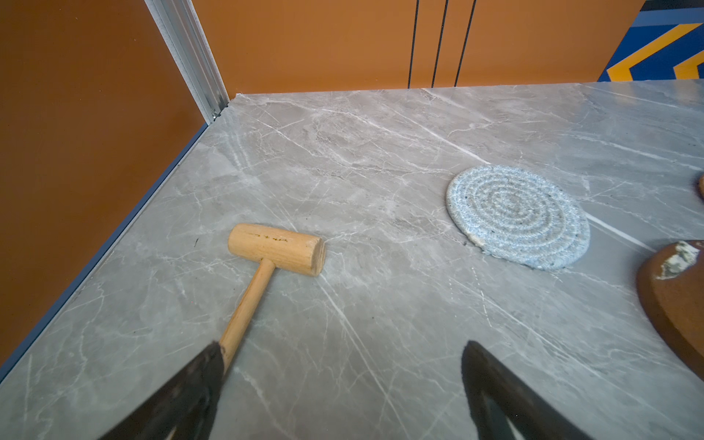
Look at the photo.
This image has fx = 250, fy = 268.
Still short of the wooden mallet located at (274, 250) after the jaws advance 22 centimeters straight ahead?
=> No.
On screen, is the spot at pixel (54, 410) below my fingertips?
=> Yes.
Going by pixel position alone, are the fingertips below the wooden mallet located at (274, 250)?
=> Yes.
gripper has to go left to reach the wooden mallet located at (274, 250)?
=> Yes.
